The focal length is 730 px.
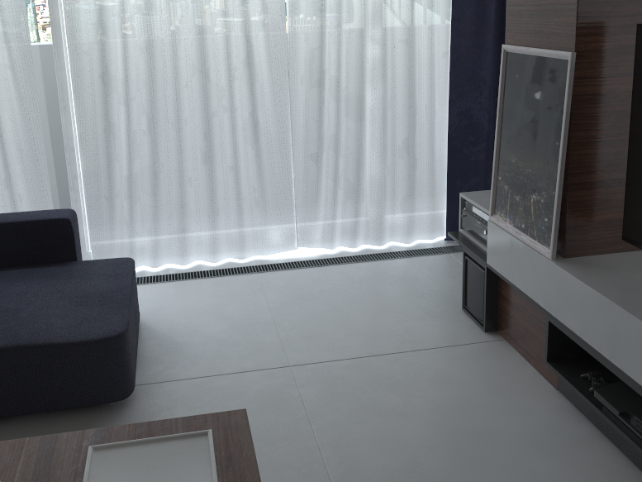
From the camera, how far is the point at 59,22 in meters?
3.62

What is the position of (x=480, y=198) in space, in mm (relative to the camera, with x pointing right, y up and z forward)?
(719, 196, 3308)

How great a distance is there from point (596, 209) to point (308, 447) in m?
1.25

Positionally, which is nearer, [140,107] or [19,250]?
[19,250]

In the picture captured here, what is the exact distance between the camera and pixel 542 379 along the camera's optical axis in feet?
9.15

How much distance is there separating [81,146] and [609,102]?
2551 mm

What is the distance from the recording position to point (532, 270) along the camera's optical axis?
2.66 m

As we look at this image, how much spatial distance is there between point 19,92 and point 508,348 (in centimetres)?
264

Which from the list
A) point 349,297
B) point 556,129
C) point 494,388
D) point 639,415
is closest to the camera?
point 639,415

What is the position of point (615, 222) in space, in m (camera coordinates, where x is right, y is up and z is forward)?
(1.02, 0.06, 2.55)

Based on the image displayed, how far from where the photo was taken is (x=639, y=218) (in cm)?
235

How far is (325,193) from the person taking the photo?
4.10 m

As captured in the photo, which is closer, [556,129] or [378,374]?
[556,129]

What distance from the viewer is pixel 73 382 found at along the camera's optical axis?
8.43ft

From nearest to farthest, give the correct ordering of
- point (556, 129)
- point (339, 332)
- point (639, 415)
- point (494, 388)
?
point (639, 415) → point (556, 129) → point (494, 388) → point (339, 332)

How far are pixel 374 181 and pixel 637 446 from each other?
224 cm

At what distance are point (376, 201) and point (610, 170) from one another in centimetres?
179

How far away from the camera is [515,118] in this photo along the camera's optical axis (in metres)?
2.73

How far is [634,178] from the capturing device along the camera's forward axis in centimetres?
235

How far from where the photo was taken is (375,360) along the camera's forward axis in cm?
296

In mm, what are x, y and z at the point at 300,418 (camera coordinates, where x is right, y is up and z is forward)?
(-72, -609, 2576)

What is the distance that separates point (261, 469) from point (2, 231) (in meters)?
1.67
